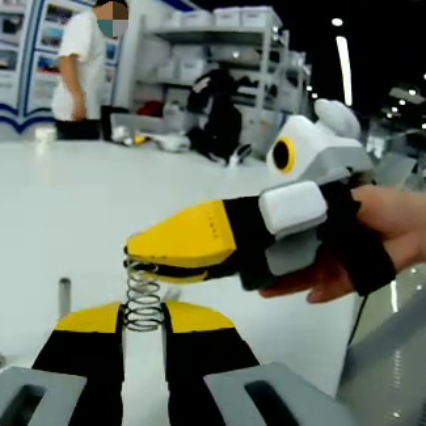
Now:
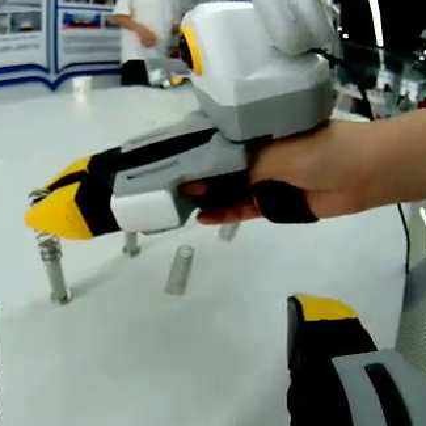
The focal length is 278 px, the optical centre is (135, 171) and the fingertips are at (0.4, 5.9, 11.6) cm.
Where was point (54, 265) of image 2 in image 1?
out of view
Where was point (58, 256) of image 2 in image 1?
out of view
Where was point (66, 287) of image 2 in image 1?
[0, 351]
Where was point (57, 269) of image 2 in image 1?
out of view
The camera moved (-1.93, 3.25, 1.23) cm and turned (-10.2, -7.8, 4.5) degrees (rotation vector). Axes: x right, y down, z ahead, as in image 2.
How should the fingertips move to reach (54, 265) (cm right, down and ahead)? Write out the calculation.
Match in image 1: out of view, so can't triangulate
Depth ≈ 18.2 cm
Right of the camera ≈ -5.7 cm
Down from the camera ≈ 6.6 cm
From the fingertips = (right, down, depth) - fingertips = (-5.7, 6.6, 18.2) - (0.4, 5.9, 11.6) = (-6.1, 0.7, 6.6) cm
If I closed now, would that point be between the fingertips? no
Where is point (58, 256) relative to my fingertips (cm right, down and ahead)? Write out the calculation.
Match in image 1: out of view, so can't triangulate
Depth ≈ 18.1 cm
Right of the camera ≈ -5.4 cm
Down from the camera ≈ 5.9 cm
From the fingertips = (right, down, depth) - fingertips = (-5.4, 5.9, 18.1) - (0.4, 5.9, 11.6) = (-5.8, 0.0, 6.5) cm
If I closed now, would that point be between the fingertips? no
